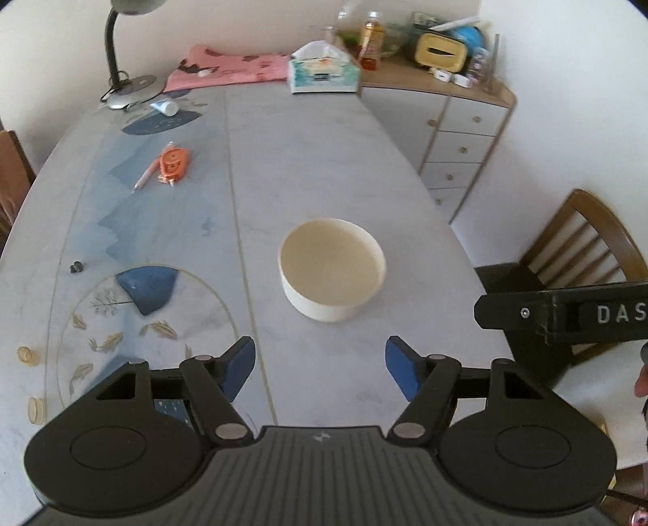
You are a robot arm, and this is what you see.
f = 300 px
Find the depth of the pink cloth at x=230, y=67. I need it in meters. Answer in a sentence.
The distance between the lens and the pink cloth at x=230, y=67 is 0.705 m.
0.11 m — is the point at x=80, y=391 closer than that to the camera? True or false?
false
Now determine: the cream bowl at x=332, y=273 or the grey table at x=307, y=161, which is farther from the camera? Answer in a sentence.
Comparing how far the cream bowl at x=332, y=273 and the grey table at x=307, y=161 are from the camera, the farther is the grey table.
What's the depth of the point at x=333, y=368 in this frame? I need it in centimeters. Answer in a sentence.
The point at x=333, y=368 has a depth from the camera of 30.5 cm.
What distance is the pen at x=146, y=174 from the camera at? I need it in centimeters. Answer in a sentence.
Along the camera's viewing axis, the pen at x=146, y=174 is 42.9 cm out.
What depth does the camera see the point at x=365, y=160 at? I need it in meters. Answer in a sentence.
Looking through the camera, the point at x=365, y=160 is about 0.502 m away.
